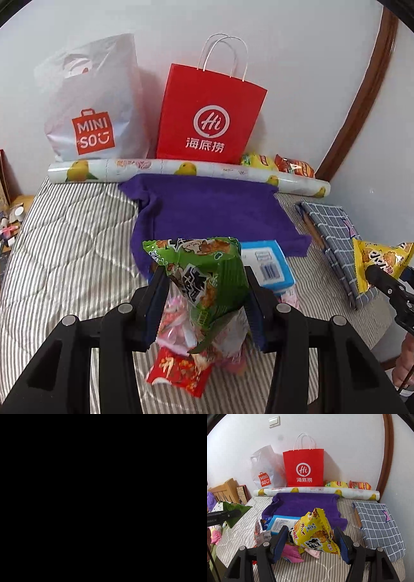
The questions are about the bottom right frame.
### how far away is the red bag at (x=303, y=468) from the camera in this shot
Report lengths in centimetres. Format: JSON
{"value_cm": 47.2}

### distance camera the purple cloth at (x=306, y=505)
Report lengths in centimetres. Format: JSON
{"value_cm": 45.1}

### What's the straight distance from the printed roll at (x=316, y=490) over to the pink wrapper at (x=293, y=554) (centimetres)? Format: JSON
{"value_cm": 35.6}

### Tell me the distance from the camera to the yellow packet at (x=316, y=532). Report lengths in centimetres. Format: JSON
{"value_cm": 8.0}

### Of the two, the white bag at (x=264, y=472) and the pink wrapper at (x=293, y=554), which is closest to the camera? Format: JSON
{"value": "pink wrapper"}

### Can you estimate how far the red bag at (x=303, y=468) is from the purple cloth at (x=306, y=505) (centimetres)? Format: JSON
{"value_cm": 20.7}

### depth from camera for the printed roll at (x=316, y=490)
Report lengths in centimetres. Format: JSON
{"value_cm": 48.4}

